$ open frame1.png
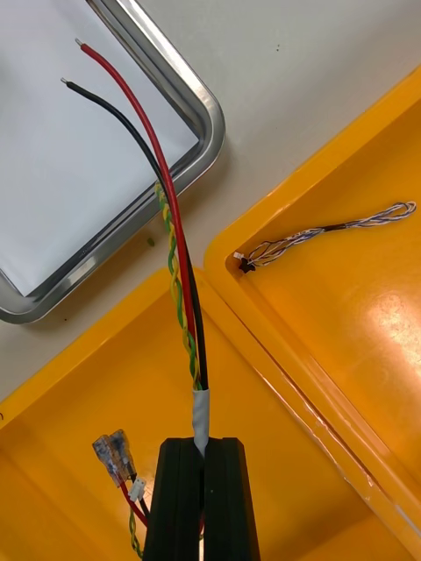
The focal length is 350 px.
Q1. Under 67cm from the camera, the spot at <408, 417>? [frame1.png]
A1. Yes

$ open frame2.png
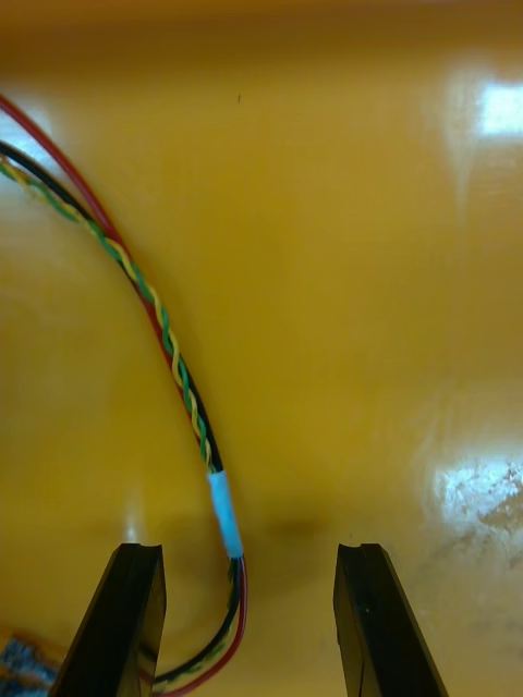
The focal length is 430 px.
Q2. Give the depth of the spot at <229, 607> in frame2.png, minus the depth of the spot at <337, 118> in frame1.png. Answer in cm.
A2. -16.5cm

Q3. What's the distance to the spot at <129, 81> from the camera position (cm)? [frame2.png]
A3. 8.1cm

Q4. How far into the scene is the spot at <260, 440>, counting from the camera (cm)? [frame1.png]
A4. 33.5cm

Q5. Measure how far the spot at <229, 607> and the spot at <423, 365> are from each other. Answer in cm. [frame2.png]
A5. 8.4cm

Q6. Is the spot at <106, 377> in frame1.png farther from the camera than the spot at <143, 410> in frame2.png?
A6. Yes

